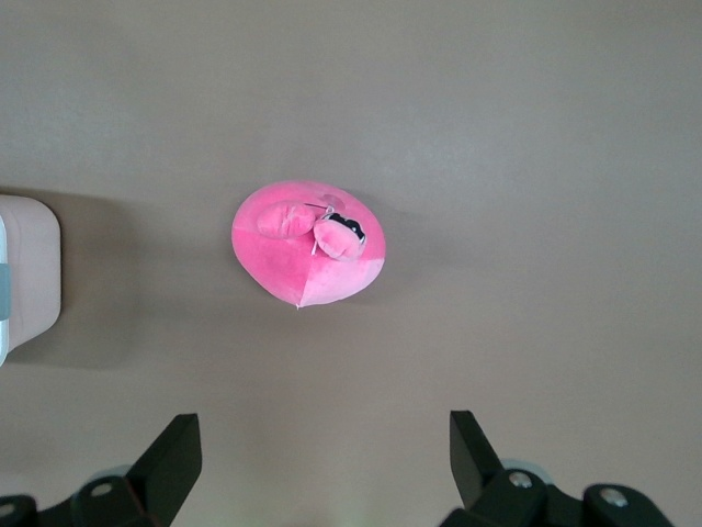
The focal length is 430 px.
<question>What's the length of the vector from the spot at pixel 323,477 to the spot at pixel 161,235? Report lengths in centimeters. Digits only.</question>
<answer>44.2</answer>
<question>What's the length of the vector from the spot at pixel 585,334 to the spot at pixel 292,24? Report lengths in centimeters. Digits only.</question>
<answer>59.8</answer>
<question>What's the length of the vector from the spot at pixel 357,501 to the spot at pixel 593,378? Report lengths in centimeters. Digits only.</question>
<answer>41.2</answer>
<question>Estimate the camera's range to the spot at pixel 585,334. Report lengths in centimeters. Digits only.</question>
<answer>62.1</answer>
<question>How far does the camera sit from the spot at pixel 307,485? Report lengths in centimeters. Digits only.</question>
<answer>66.6</answer>
<question>Does the spot at pixel 292,24 or the spot at pixel 357,501 sit farther from the camera?</question>
<answer>spot at pixel 357,501</answer>
